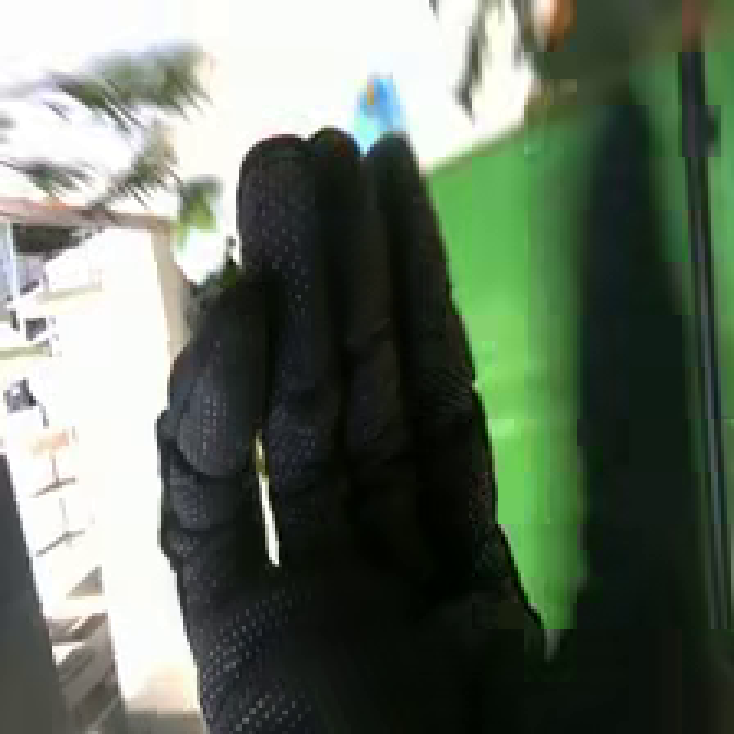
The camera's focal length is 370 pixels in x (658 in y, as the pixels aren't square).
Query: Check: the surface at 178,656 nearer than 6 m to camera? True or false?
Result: True.
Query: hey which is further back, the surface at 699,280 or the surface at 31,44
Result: surface at 699,280
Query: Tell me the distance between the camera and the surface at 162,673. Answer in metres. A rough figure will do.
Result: 3.1
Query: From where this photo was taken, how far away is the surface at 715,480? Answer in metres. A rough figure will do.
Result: 0.5
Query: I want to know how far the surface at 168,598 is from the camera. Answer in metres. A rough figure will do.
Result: 3.0
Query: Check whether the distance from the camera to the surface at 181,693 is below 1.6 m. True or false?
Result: False.
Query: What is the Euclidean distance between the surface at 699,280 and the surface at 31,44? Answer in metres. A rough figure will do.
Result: 0.6
